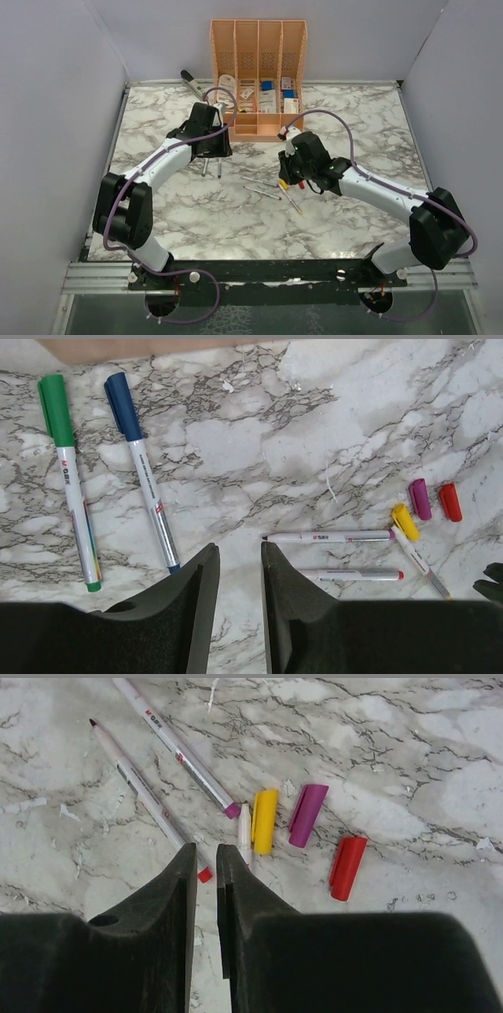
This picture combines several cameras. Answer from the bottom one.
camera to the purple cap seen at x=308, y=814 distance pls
Roughly 22.1 centimeters from the viewpoint.
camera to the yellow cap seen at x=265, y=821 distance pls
Roughly 22.5 centimeters from the viewpoint.
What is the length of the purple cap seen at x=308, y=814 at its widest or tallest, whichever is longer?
Estimated 4.0 centimeters.
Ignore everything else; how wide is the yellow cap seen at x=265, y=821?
Maybe 1.5 centimeters.
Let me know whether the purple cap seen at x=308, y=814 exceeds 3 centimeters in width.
No.
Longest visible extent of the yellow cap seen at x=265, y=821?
4.1 centimeters.
